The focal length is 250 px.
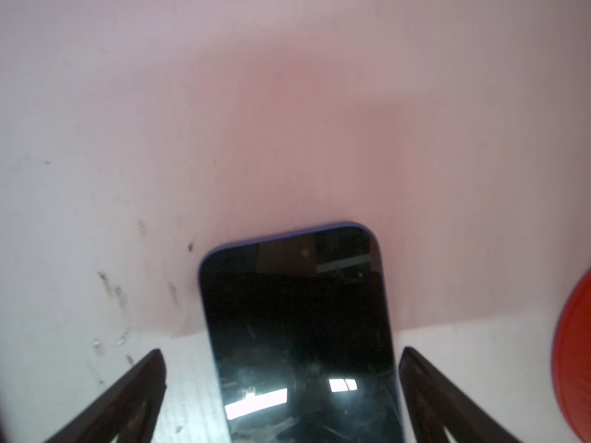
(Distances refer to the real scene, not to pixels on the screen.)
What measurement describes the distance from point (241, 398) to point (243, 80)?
12.8 centimetres

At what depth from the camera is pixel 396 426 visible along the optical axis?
0.112 m

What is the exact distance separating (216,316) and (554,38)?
177mm

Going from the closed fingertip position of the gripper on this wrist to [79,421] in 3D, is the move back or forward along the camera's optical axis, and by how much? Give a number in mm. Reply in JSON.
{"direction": "back", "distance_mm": 38}

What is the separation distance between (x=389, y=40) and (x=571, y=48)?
0.074 m

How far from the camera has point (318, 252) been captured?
105 mm

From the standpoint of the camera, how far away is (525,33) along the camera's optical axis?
106 mm

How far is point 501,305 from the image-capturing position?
113 mm

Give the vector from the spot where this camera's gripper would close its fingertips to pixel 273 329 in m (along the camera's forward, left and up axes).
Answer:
(0.012, 0.006, 0.007)

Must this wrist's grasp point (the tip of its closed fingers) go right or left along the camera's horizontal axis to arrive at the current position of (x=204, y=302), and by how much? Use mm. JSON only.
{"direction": "left", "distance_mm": 35}

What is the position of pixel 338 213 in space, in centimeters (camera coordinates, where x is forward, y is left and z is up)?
(10.7, -1.8, 0.3)

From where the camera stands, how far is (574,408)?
11.5cm

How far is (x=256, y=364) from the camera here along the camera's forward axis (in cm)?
10.8

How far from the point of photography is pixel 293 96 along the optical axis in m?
0.103

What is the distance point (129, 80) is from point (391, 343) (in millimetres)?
151

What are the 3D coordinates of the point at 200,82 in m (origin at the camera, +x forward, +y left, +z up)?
(0.100, 0.039, 0.053)

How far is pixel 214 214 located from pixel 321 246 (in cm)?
4.7

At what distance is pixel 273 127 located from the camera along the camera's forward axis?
103mm

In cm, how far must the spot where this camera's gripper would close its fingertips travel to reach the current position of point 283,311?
1.8

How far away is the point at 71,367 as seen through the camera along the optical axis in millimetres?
106

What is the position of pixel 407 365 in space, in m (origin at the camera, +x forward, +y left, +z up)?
(0.097, -0.043, -0.052)

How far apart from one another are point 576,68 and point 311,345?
0.504 ft
